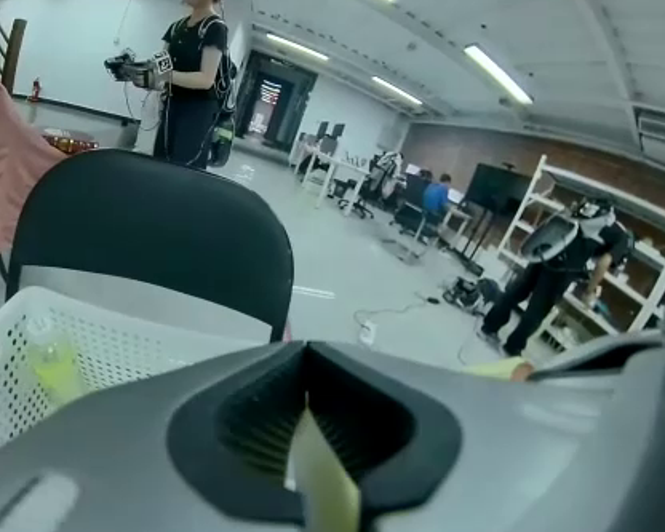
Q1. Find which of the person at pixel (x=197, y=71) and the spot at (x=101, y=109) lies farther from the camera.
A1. The spot at (x=101, y=109)

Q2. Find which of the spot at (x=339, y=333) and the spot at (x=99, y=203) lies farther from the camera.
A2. The spot at (x=339, y=333)

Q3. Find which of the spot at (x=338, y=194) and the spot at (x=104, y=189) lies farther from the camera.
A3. The spot at (x=338, y=194)

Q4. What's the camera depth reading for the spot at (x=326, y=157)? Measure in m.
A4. 3.14m

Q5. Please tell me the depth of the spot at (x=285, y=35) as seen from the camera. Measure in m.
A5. 3.03m

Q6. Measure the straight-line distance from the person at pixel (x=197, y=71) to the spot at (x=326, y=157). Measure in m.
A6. 2.50m

